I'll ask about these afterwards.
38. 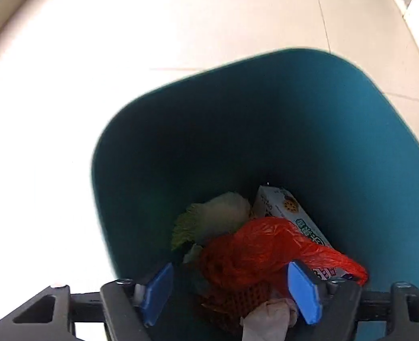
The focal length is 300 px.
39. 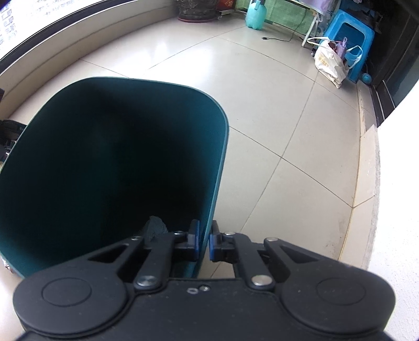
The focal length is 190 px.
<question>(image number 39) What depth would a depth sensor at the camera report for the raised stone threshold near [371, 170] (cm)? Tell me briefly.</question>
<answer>46.7cm, roughly.</answer>
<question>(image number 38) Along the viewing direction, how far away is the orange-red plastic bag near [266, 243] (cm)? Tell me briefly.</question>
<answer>27.0cm.</answer>
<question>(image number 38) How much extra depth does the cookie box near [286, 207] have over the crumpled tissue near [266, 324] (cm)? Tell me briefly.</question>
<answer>7.5cm more distance.</answer>
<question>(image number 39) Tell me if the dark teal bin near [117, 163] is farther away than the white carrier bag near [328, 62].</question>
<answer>nope</answer>
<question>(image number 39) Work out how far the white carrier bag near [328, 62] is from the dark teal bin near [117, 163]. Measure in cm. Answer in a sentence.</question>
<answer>My estimate is 110.1cm.</answer>
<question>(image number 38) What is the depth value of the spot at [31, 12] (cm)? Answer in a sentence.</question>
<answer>It's roughly 79.7cm from the lens.</answer>
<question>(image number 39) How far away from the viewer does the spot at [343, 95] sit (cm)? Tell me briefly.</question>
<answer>Approximately 77.7cm.</answer>
